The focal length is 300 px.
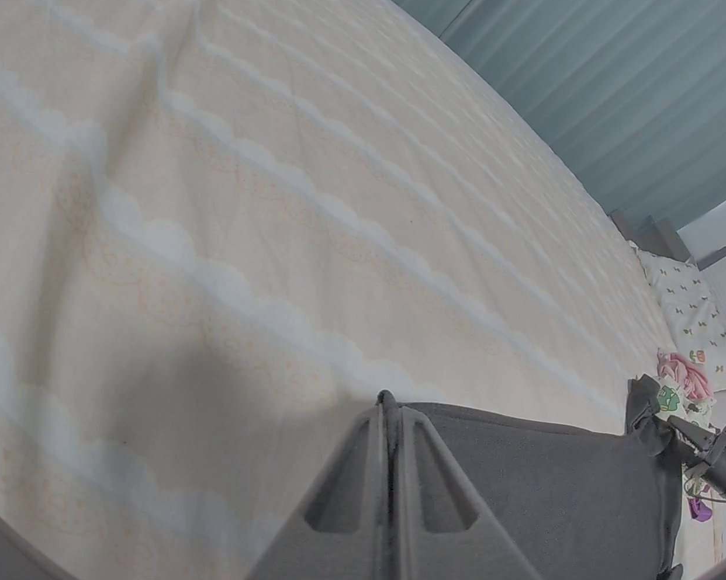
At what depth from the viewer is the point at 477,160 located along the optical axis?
349 mm

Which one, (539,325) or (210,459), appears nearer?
(210,459)

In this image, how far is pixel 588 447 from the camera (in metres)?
0.202

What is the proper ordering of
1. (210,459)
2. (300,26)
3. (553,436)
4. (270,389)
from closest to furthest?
(210,459)
(270,389)
(553,436)
(300,26)

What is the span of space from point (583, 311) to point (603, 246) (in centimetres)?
47.5

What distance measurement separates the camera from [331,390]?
12.5 centimetres

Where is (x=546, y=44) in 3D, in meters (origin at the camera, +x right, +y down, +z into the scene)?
(0.727, -0.975, 0.850)

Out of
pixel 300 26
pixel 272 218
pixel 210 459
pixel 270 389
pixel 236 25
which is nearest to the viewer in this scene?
pixel 210 459

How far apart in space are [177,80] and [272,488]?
0.219 metres

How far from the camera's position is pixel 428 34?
689 mm

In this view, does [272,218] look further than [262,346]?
Yes

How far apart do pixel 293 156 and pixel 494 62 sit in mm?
1312

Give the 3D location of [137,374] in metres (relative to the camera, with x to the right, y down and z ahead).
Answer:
(-0.075, 0.030, 0.089)

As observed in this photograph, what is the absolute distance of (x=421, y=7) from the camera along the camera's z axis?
0.889 metres

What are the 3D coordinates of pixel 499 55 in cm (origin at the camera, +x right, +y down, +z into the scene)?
(54.8, -95.6, 95.0)

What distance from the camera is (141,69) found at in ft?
0.417

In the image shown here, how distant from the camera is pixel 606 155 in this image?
3.630 ft

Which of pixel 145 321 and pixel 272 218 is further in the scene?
pixel 272 218

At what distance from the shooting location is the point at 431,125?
0.316 metres

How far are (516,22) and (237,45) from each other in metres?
1.267

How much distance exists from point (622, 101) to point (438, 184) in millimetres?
1427

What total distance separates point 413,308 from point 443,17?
4.382 ft

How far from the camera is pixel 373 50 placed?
34.6 centimetres
